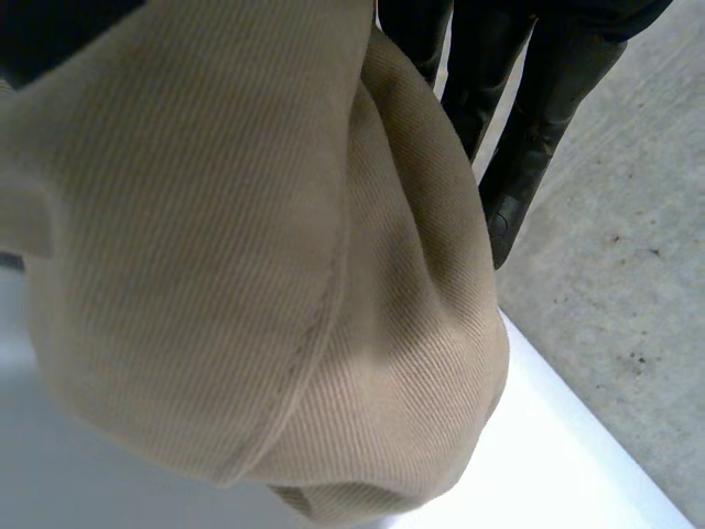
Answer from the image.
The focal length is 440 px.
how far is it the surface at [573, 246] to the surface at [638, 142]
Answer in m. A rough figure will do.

0.13 metres

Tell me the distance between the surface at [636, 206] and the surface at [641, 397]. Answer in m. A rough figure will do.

0.21 metres

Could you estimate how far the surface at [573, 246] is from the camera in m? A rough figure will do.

0.51 metres

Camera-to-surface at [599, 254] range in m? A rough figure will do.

0.50 metres

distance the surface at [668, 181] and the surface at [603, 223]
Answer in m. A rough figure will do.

0.08 metres

